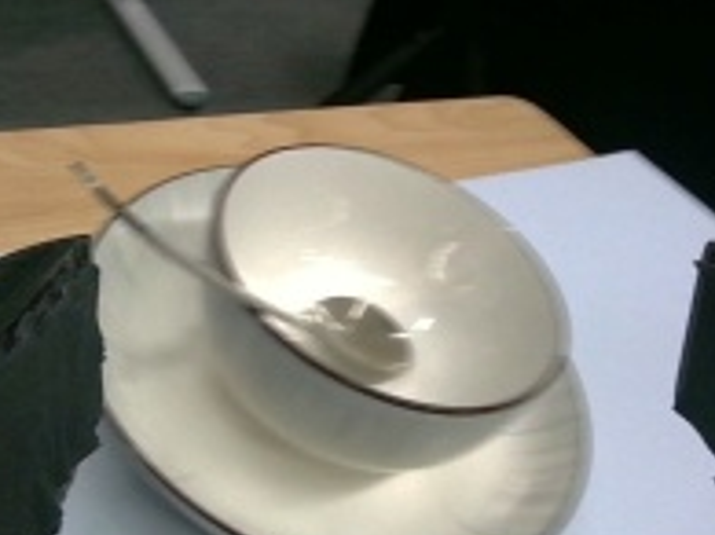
1. Estimate how far from the lens the spot at [262, 364] is.
A: 1.818 m
B: 0.206 m
C: 0.880 m
D: 0.426 m
B
2. What depth does the camera see the bowl at [386, 276] at?
A: 0.547 m
B: 2.083 m
C: 1.068 m
D: 0.281 m
D
3. What's the depth of the spot at [60, 122] in this frame?
A: 0.669 m
B: 1.354 m
C: 2.741 m
D: 5.549 m
B
4. What's the straight distance from the bowl at [386, 276] over to the spot at [31, 375]?
A: 0.209 m
B: 0.387 m
A
5. What's the camera's distance to the spot at [86, 375]?
A: 0.091 m
B: 0.177 m
A
6. What distance is there between the spot at [533, 371] and the spot at [379, 229]?
A: 0.194 m
B: 0.307 m
C: 0.077 m
D: 0.122 m
C
7. what is distance between the spot at [23, 353] and the spot at [262, 364]
A: 0.134 m
B: 0.070 m
A
